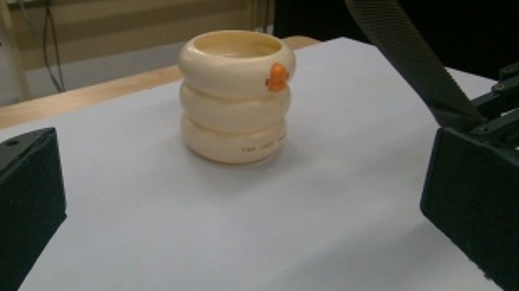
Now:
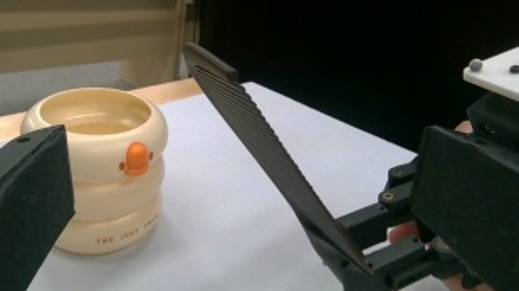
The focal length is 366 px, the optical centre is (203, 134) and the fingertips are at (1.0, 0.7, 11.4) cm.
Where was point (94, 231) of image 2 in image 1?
[239, 141]
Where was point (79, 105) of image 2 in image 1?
[216, 45]
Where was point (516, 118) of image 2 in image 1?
out of view
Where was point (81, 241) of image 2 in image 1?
[228, 150]
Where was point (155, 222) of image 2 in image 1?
[283, 142]
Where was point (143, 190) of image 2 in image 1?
[277, 110]
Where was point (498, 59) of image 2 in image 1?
out of view
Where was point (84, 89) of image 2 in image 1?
[219, 32]
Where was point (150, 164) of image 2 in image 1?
[286, 83]
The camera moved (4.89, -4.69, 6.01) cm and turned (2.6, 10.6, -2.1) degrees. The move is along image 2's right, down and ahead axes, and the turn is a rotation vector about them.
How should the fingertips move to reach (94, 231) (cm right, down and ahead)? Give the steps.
Same point in image 1: (239, 141)
Lens distortion: small
With the camera's turn undone = (239, 141) rotated by (-2.6, -10.6, 2.1) degrees = (171, 158)
Shift in x = 171 - 94 = 77 px
Pixels from centre = 171 - 203 = -32 px
Depth = (focal length * move right - pixels from centre * move ahead) / shift = (366 * 4.89 - (-32) * 6.01) / 77 = (1789.74 - (-192.32)) / 77 = 1982.06 / 77 = 25.7 cm
Right of the camera = (x - centre x) * depth / focal length = (94 - 203) * 25.7 / 366 = -7.7 cm
Down from the camera = (y - centre y) * depth / focal length = (231 - 134) * 25.7 / 366 = 6.8 cm
From the fingertips = (right, down, depth) - fingertips = (-7.7, 6.8, 25.7) - (1.0, 0.7, 11.4) = (-8.7, 6.1, 14.3) cm
Would closing now pinch that exact spot? no
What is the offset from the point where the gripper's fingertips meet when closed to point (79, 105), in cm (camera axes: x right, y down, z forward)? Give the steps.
Same point in image 1: (216, 45)
Lens distortion: small
With the camera's turn undone = (216, 45) rotated by (-2.6, -10.6, 2.1) degrees = (151, 61)
Shift in x = 151 - 79 = 72 px
Pixels from centre = 151 - 203 = -52 px
Depth = (focal length * move right - pixels from centre * move ahead) / shift = (366 * 4.89 - (-52) * 6.01) / 72 = (1789.74 - (-312.52)) / 72 = 2102.26 / 72 = 29.2 cm
Right of the camera = (x - centre x) * depth / focal length = (79 - 203) * 29.2 / 366 = -9.9 cm
Down from the camera = (y - centre y) * depth / focal length = (105 - 134) * 29.2 / 366 = -2.3 cm
From the fingertips = (right, down, depth) - fingertips = (-9.9, -2.3, 29.2) - (1.0, 0.7, 11.4) = (-10.9, -3.0, 17.8) cm
Would closing now pinch that exact spot? no
